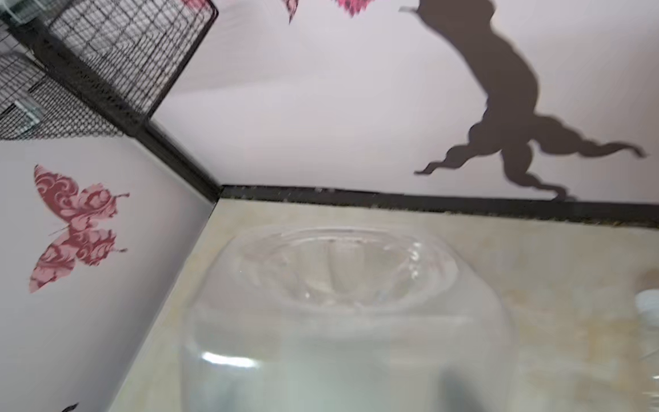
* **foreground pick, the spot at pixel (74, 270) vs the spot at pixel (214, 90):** The spot at pixel (214, 90)
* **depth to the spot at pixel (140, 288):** 28.5 inches
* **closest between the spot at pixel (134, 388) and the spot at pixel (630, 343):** The spot at pixel (630, 343)
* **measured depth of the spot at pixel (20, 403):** 23.4 inches
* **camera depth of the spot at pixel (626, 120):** 14.2 inches
